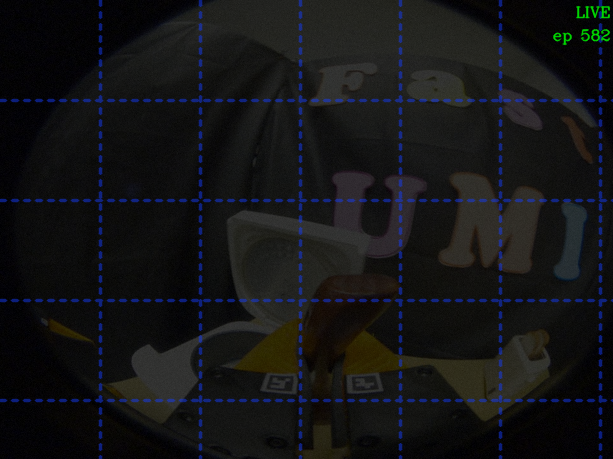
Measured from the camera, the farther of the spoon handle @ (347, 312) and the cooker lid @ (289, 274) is the cooker lid.
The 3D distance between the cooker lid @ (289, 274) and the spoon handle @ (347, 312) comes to 23.4 cm.
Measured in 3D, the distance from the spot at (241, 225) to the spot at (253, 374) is 25.4 cm.
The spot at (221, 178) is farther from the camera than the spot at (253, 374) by 59.8 cm.
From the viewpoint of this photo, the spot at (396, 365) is 7.3 cm away.
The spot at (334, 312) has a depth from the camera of 7.1 cm.
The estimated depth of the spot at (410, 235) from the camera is 55.2 cm.
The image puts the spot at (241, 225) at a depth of 29.6 cm.
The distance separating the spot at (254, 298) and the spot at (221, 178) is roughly 51.6 cm.
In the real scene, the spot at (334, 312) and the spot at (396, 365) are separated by 5.3 cm, point to point.
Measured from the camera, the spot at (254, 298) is 34.1 cm away.
